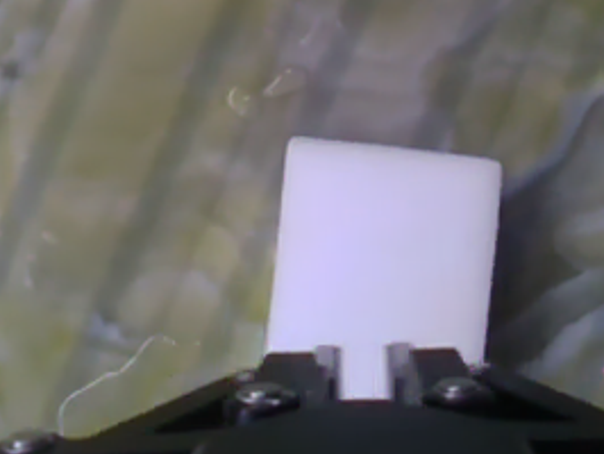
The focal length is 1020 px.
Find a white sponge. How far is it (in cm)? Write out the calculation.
Location: (389, 207)
Opposite edges: (277, 263), (490, 285)
Size in pixels = sqrt((490 - 277)**2 + (285 - 263)**2) = 214 px
Physical size ~ 6.7 cm
Distance = focal length * physical size / size in pixels = 1020 * 6.7 / 214 = 31.9 cm
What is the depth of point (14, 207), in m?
0.353
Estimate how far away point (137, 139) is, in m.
0.353
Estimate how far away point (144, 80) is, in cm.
35.4
